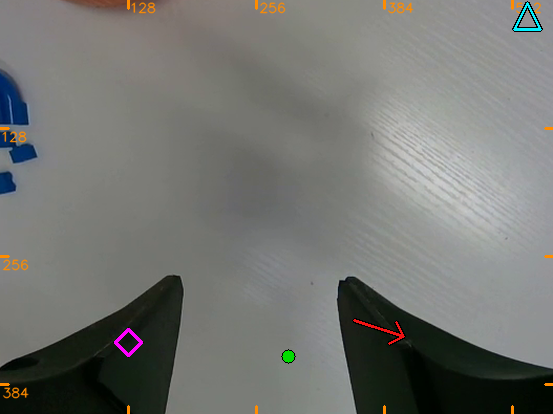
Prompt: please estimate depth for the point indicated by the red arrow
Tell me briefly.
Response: Around 8.9 cm.

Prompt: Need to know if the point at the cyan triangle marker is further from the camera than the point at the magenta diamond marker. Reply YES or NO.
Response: YES

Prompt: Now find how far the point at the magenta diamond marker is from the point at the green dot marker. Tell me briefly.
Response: That's roughly 23.5 cm.

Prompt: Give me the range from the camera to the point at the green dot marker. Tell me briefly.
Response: It's roughly 30.4 cm from the lens.

